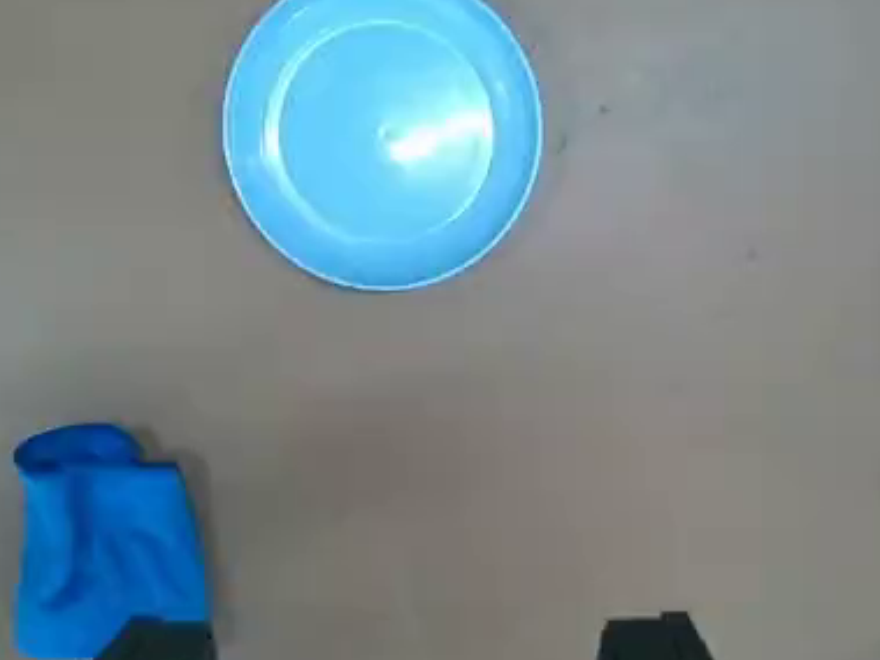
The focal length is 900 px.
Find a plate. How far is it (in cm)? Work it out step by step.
Position in the image: (384, 103)
Edge pixels: (224, 127), (539, 127)
Size in pixels = 539 - 224 = 315 px
True size ~ 19.6 cm
Depth = focal length * true size / size in pixels = 900 * 19.6 / 315 = 56.0 cm
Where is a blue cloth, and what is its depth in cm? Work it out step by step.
Position in the image: (110, 556)
Edge pixels: (24, 541), (198, 541)
Size in pixels = 198 - 24 = 174 px
True size ~ 11.0 cm
Depth = focal length * true size / size in pixels = 900 * 11.0 / 174 = 56.9 cm
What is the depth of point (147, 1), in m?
0.562
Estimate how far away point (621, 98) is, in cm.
57.8
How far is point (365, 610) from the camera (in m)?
0.632
